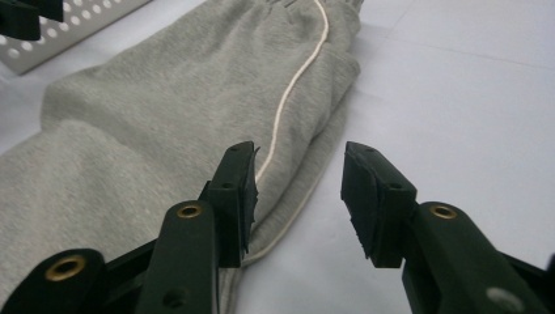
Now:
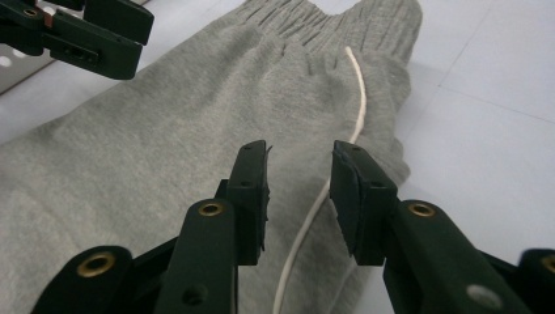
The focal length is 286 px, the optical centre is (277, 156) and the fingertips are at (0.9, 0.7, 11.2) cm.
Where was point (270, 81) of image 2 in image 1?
[261, 29]
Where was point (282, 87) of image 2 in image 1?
[270, 31]
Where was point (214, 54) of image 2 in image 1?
[219, 15]
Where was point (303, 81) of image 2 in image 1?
[285, 24]
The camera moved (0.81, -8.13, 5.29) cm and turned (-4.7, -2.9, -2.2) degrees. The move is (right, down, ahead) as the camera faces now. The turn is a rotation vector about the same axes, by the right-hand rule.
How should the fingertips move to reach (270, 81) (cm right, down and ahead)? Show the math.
Match in image 1: (261, 29)
Lens distortion: small
Corrected for the turn = (261, 29) rotated by (4.7, 2.9, 2.2) degrees = (281, 0)
Shift in y = 0 - 81 = -81 px
Pixels from centre = 0 - 156 = -156 px
Depth = (focal length · move down - pixels from centre · move ahead) / shift = (286 · (-8.13) - (-156) · 5.29) / (-81) = (-2325.18 - (-825.24)) / (-81) = -1499.94 / (-81) = 18.5 cm
Right of the camera = (x - centre x) · depth / focal length = (270 - 277) · 18.5 / 286 = -0.5 cm
Down from the camera = (y - centre y) · depth / focal length = (81 - 156) · 18.5 / 286 = -4.9 cm
Offset = (right, down, depth) - fingertips = (-0.5, -4.9, 18.5) - (0.9, 0.7, 11.2) = (-1.4, -5.6, 7.3) cm
If I closed now, would that point be between the fingertips? no
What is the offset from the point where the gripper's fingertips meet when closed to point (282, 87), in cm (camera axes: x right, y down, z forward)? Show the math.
Match in image 1: (270, 31)
Lens distortion: small
Corrected for the turn = (270, 31) rotated by (4.7, 2.9, 2.2) degrees = (290, 2)
Shift in y = 2 - 87 = -85 px
Pixels from centre = 2 - 156 = -154 px
Depth = (focal length · move down - pixels from centre · move ahead) / shift = (286 · (-8.13) - (-154) · 5.29) / (-85) = (-2325.18 - (-814.66)) / (-85) = -1510.52 / (-85) = 17.8 cm
Right of the camera = (x - centre x) · depth / focal length = (282 - 277) · 17.8 / 286 = 0.3 cm
Down from the camera = (y - centre y) · depth / focal length = (87 - 156) · 17.8 / 286 = -4.3 cm
Offset = (right, down, depth) - fingertips = (0.3, -4.3, 17.8) - (0.9, 0.7, 11.2) = (-0.6, -5.0, 6.6) cm
If I closed now, would that point be between the fingertips? no
